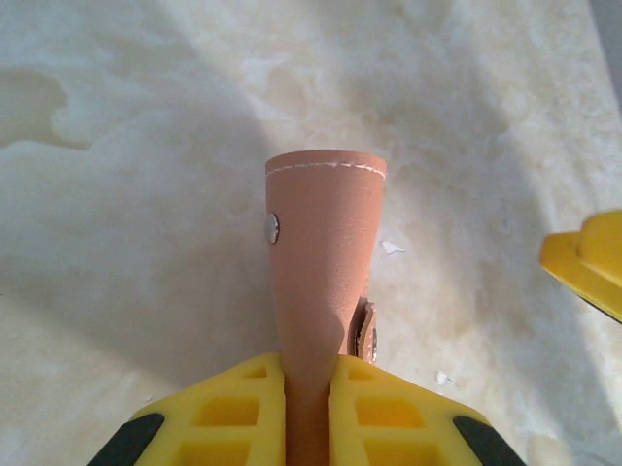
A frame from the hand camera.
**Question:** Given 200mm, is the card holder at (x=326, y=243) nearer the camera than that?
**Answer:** Yes

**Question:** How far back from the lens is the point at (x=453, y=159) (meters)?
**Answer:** 0.236m

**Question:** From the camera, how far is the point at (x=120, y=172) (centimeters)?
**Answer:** 12.7cm

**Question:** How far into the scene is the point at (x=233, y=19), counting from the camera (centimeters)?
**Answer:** 16.4cm

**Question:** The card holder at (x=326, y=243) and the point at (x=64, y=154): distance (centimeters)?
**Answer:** 9.3cm

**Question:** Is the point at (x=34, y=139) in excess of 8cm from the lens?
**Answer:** Yes

